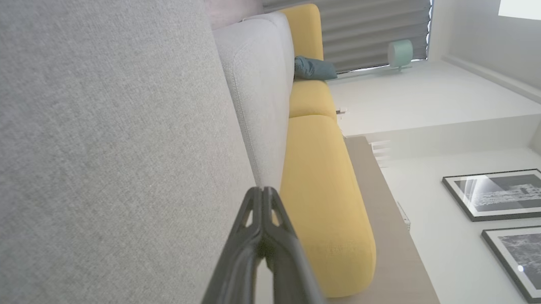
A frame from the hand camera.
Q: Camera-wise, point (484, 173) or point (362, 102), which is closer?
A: point (484, 173)
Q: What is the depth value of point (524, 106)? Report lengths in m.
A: 1.99
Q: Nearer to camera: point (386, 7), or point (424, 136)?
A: point (424, 136)
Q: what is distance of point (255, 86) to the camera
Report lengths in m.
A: 0.70
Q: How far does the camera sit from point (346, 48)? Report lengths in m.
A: 3.61
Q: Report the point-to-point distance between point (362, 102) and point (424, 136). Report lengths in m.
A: 0.80
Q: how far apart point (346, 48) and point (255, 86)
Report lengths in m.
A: 3.36
